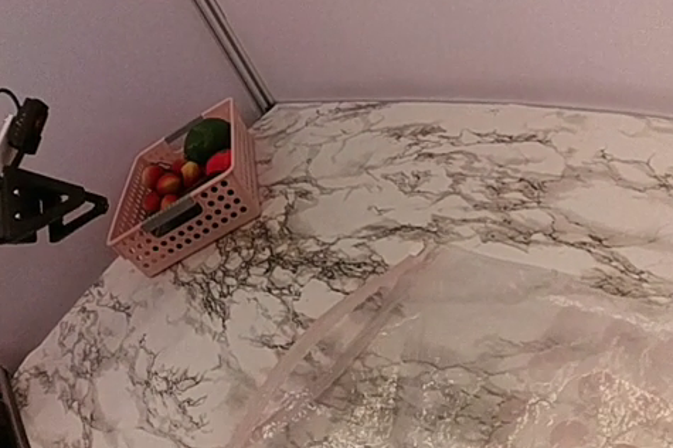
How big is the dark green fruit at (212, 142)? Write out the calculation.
Actual size ≈ 6.8 cm
Opposite edges: (184, 142), (230, 142)
Size in the image = 230 − 184 = 46 px
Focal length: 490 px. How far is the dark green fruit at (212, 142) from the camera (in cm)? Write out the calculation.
Distance from the camera = focal length × actual size ÷ size in the image = 490 × 6.8 ÷ 46 = 72.4 cm
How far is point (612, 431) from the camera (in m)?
0.27
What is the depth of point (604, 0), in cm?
41.8
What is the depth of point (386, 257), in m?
0.48
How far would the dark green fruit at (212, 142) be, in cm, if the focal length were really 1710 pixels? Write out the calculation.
Distance from the camera = focal length × actual size ÷ size in the image = 1710 × 6.8 ÷ 46 = 252.8 cm
